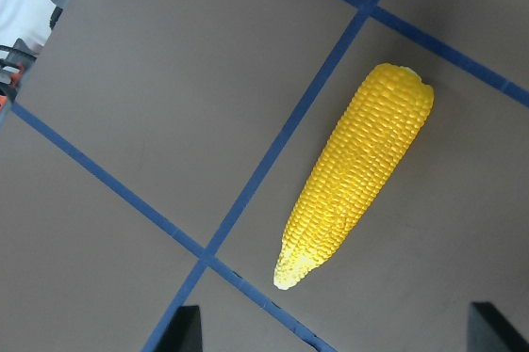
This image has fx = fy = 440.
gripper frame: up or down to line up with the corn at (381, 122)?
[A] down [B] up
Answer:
B
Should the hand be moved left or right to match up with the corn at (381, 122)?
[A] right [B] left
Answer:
A
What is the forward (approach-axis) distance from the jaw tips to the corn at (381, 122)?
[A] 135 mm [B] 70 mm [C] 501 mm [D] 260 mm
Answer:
A
